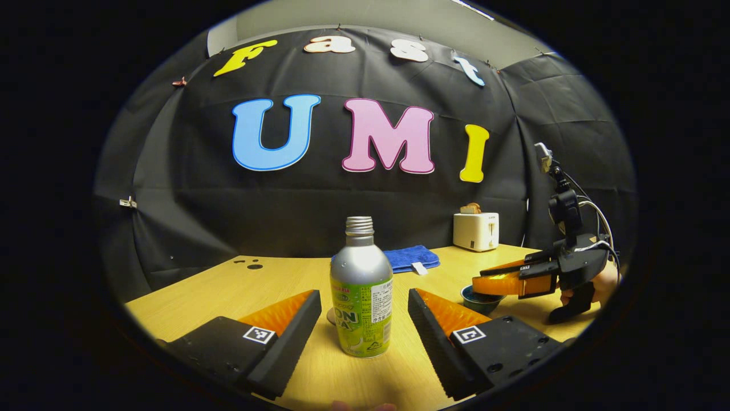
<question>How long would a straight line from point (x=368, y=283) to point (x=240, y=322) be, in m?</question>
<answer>~0.106 meters</answer>
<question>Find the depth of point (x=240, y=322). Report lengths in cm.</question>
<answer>~6.7 centimeters</answer>
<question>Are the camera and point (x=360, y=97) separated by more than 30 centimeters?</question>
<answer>yes</answer>
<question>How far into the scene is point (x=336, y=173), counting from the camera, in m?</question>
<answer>~0.585 meters</answer>
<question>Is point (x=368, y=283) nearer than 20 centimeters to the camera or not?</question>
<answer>yes</answer>
